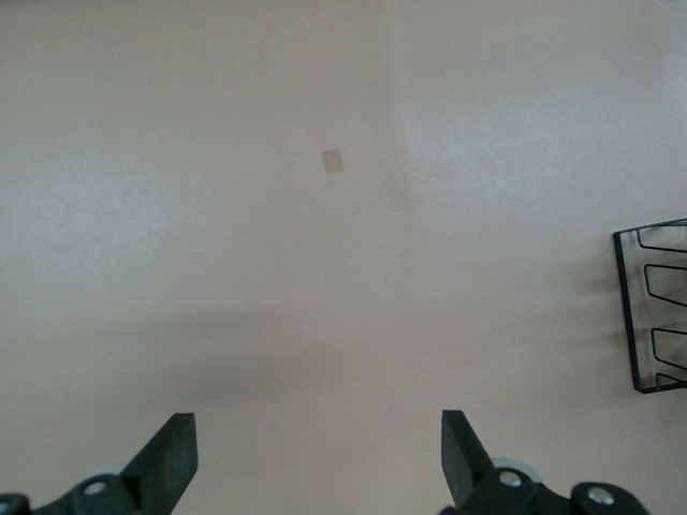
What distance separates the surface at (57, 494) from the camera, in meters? Roughly 0.592 meters
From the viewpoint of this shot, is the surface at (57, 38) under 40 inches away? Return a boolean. True
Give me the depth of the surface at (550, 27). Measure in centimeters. Roughly 53.1 centimeters
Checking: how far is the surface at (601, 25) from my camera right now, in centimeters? Roughly 53.1 centimeters
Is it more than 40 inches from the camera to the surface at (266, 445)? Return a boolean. False
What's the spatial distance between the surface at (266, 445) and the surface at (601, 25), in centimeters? Roughly 71.8 centimeters
